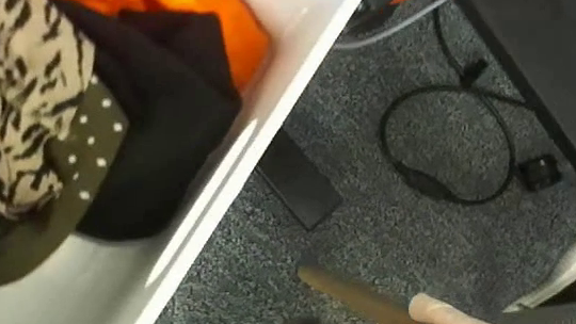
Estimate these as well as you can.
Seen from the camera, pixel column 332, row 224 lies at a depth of 1.22 metres.
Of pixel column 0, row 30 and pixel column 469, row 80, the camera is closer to pixel column 0, row 30.
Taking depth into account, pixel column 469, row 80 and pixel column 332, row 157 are 0.29 metres apart.
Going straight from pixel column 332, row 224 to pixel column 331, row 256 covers 0.05 metres.
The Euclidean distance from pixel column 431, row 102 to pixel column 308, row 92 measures 0.22 metres.
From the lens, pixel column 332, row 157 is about 1.24 metres away.
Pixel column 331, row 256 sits 1.22 metres from the camera.
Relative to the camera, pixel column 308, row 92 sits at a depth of 1.24 metres.
